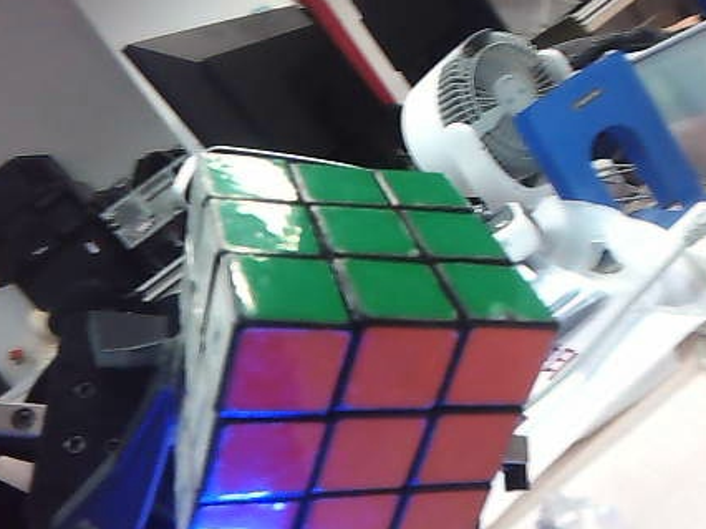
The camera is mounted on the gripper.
I'd like the distance from the camera to the spot at [327, 75]. (in meters)
Answer: 1.40 metres
what is distance of the spot at [372, 155] to the camera
(in meters)
Answer: 1.38 metres
Which object, the spot at [138, 188] or the spot at [305, 58], has more distance to the camera?
Answer: the spot at [138, 188]
For the spot at [47, 45] and the spot at [456, 410], which is farther from the camera?
Answer: the spot at [47, 45]
Please verify whether the lens is less than 6.8 metres from the spot at [121, 82]. (yes/no)
Answer: yes
